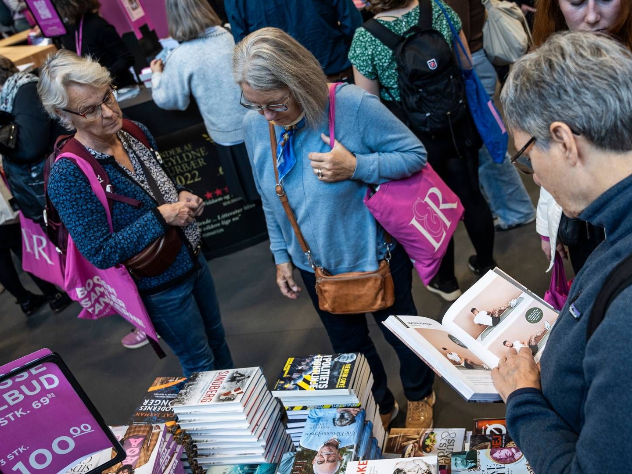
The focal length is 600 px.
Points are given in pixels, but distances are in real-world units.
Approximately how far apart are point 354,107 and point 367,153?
0.17 metres

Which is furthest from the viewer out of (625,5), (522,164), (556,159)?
(625,5)

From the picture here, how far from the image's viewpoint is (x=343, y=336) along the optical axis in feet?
8.02

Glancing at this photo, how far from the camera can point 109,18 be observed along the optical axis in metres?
4.62

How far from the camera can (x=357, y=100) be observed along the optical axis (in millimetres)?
1982

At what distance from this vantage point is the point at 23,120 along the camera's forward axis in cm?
310

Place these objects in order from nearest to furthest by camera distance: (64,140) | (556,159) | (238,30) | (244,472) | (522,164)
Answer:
(556,159) → (522,164) → (244,472) → (64,140) → (238,30)

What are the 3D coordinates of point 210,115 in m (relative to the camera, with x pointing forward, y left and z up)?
(3.77, 0.65, 0.76)

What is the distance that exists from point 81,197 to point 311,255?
32.7 inches

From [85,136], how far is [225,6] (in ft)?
5.22

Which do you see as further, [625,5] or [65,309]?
[65,309]

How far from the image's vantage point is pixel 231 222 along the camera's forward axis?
15.5ft

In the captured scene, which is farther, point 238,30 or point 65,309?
point 65,309

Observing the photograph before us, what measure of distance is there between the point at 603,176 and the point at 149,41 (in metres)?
4.54

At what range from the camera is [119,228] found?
7.56ft

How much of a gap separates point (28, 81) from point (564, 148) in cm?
292

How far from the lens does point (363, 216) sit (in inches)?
83.4

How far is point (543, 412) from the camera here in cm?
112

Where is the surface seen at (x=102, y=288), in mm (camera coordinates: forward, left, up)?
(2631, 913, -221)

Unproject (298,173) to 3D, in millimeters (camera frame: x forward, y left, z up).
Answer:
(2042, 59, 216)

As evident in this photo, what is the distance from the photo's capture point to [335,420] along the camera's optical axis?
73.1 inches

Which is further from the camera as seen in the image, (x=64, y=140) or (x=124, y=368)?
(x=124, y=368)

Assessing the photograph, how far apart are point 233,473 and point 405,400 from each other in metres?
1.21
